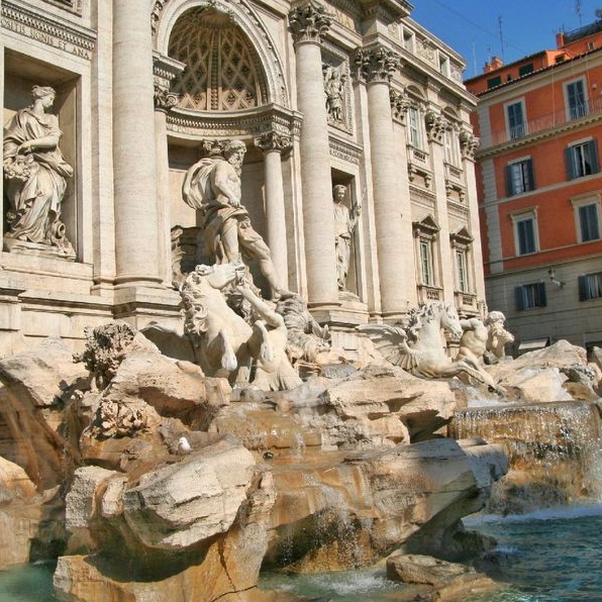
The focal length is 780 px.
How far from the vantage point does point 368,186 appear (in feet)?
64.1

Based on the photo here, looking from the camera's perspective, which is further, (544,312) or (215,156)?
(544,312)

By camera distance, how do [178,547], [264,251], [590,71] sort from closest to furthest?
[178,547]
[264,251]
[590,71]

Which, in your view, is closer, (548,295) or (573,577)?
(573,577)

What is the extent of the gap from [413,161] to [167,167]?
10064mm

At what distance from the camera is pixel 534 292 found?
30302mm

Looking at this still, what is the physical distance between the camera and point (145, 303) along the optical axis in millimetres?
12170

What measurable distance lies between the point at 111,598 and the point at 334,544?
6.78 feet

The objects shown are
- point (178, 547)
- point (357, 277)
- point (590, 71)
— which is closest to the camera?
point (178, 547)

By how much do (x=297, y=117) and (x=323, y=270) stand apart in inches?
133

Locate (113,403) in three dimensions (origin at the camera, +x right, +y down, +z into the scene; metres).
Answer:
(-1.76, 0.96, 7.33)

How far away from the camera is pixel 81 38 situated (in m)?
12.8

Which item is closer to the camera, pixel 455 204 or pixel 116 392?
pixel 116 392

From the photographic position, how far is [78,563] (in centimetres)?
575

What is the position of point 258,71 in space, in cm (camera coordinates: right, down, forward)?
(-93, -498, 1694)

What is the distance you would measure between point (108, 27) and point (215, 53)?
159 inches

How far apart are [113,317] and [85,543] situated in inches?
264

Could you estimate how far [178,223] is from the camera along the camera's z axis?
1605 cm

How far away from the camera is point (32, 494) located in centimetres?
931

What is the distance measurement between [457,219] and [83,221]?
49.0ft

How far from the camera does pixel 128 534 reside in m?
5.53

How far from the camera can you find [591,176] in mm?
28610

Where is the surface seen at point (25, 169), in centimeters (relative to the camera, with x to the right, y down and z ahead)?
(-423, -203, 1199)
